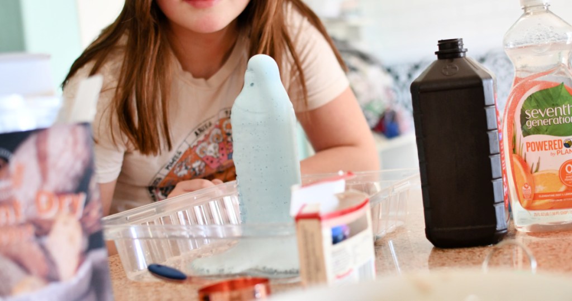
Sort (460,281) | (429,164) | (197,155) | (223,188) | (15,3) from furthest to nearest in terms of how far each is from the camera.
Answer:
(15,3), (197,155), (223,188), (429,164), (460,281)

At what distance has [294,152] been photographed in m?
0.71

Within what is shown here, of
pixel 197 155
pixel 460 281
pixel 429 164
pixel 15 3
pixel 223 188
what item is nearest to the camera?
pixel 460 281

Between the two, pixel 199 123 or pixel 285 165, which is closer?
pixel 285 165

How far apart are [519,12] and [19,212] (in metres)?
3.74

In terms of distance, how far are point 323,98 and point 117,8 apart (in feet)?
4.33

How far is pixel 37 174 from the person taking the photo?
466 mm

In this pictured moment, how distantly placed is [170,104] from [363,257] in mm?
889

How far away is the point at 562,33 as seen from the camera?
0.75 metres

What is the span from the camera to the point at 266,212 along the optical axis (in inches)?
28.1

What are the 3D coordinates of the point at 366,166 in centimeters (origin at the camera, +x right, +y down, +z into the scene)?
(18, 4, 139)

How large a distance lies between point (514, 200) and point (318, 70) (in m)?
0.74

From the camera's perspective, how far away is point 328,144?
1.48 meters

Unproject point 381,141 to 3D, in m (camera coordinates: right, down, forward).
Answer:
(0.53, -0.05, 3.35)

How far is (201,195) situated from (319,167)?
0.43 meters

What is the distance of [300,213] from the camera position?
0.49 metres

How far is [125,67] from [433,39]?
2996 mm

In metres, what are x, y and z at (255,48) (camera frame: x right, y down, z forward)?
(-0.07, -0.22, 1.30)

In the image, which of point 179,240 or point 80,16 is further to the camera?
point 80,16

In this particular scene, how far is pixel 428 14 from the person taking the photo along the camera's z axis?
3881 millimetres

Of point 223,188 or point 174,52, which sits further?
point 174,52

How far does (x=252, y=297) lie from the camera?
51 cm

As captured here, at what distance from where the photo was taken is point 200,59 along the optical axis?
1.40 m
